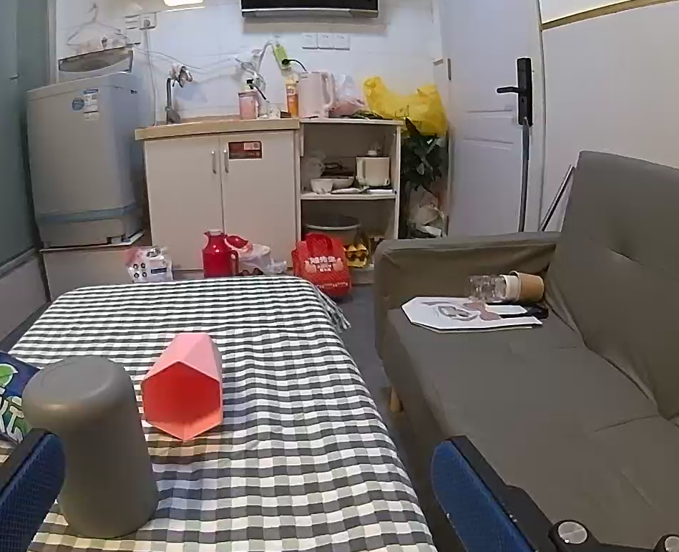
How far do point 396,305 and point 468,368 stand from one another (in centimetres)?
37.2

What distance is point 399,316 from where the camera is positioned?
3.570 feet

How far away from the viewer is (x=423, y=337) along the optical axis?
968 millimetres

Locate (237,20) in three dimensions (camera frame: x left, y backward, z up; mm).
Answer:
(482, -2055, 1390)

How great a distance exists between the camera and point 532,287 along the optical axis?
1.145 meters

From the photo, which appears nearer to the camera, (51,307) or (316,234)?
(51,307)

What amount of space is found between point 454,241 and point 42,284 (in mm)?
1893

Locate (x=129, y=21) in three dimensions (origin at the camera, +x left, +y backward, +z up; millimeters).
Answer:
(1069, -1946, 1440)

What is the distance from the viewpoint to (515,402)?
726 millimetres

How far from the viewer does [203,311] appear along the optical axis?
0.554 m

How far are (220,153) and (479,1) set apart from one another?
139.5 cm

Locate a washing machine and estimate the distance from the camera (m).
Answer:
(84,156), 1.693 m

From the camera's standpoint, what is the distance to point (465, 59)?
1906 millimetres

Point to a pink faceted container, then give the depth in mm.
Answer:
[184, 389], 307 mm

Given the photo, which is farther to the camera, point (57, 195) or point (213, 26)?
point (213, 26)

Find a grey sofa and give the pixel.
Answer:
(645,371)

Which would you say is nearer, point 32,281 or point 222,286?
point 222,286

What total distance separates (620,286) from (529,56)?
0.938m

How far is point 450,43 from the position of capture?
2.038 metres

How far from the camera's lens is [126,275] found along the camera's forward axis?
1.898m
